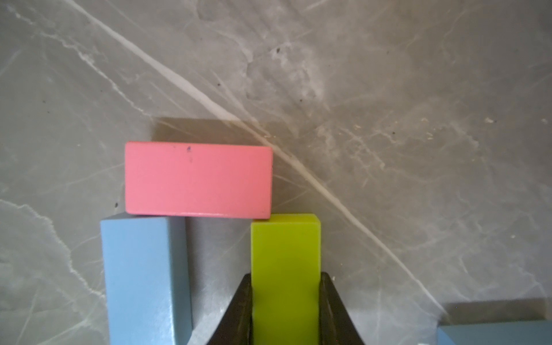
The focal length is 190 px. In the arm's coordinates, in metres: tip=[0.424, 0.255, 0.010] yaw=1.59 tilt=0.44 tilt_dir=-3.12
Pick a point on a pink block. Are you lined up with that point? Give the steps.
Pink block: pixel (198, 179)
Going straight down, the gripper lands at: (282, 284)
Gap right in the picture ≈ -0.035 m
Gap up in the picture ≈ 0.049 m
Picture right, in the arm's axes = (cos(yaw), sin(yaw)) = (cos(1.59), sin(1.59)) = (-0.019, 1.000)
Picture up, in the arm's axes = (-sin(yaw), cos(yaw)) = (-1.000, -0.019)
Move = gap right * picture right + gap up * picture up = -0.035 * (-0.019, 1.000) + 0.049 * (-1.000, -0.019) = (-0.048, -0.036) m
New position = tip + move = (0.424, 0.255) + (-0.048, -0.036) = (0.376, 0.219) m
Distance to move = sqrt((-0.048)^2 + (-0.036)^2) = 0.060 m
Lined up (within 0.02 m)? 0.060 >= 0.02, so no
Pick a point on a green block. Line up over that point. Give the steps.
Green block: pixel (285, 247)
Going straight down, the gripper lands at: (282, 284)
Gap right in the picture ≈ 0.000 m
Gap up in the picture ≈ 0.023 m
Picture right, in the arm's axes = (cos(yaw), sin(yaw)) = (cos(1.59), sin(1.59)) = (-0.019, 1.000)
Picture up, in the arm's axes = (-sin(yaw), cos(yaw)) = (-1.000, -0.019)
Move = gap right * picture right + gap up * picture up = 0.000 * (-0.019, 1.000) + 0.023 * (-1.000, -0.019) = (-0.023, 0.000) m
New position = tip + move = (0.424, 0.255) + (-0.023, 0.000) = (0.401, 0.255) m
Distance to move = sqrt((-0.023)^2 + 0.000^2) = 0.023 m
Lined up to begin with (within 0.02 m)? 0.023 >= 0.02, so no
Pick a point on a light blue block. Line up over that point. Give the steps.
Light blue block: pixel (143, 278)
Going straight down, the gripper lands at: (282, 284)
Gap right in the picture ≈ -0.060 m
Gap up in the picture ≈ 0.008 m
Picture right, in the arm's axes = (cos(yaw), sin(yaw)) = (cos(1.59), sin(1.59)) = (-0.019, 1.000)
Picture up, in the arm's axes = (-sin(yaw), cos(yaw)) = (-1.000, -0.019)
Move = gap right * picture right + gap up * picture up = -0.060 * (-0.019, 1.000) + 0.008 * (-1.000, -0.019) = (-0.007, -0.060) m
New position = tip + move = (0.424, 0.255) + (-0.007, -0.060) = (0.417, 0.195) m
Distance to move = sqrt((-0.007)^2 + (-0.060)^2) = 0.060 m
Lined up to begin with (within 0.02 m)? 0.060 >= 0.02, so no
